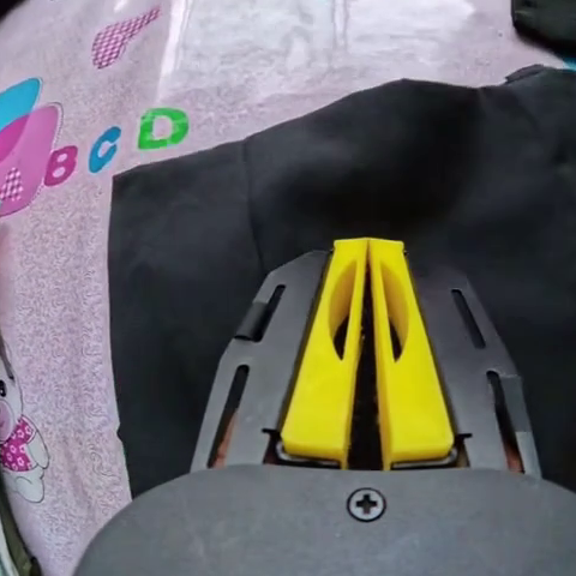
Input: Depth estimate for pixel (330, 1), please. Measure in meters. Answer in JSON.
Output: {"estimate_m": 0.320}
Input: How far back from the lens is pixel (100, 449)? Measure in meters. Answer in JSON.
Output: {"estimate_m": 0.248}
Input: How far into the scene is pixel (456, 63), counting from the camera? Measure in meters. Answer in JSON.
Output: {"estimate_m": 0.277}
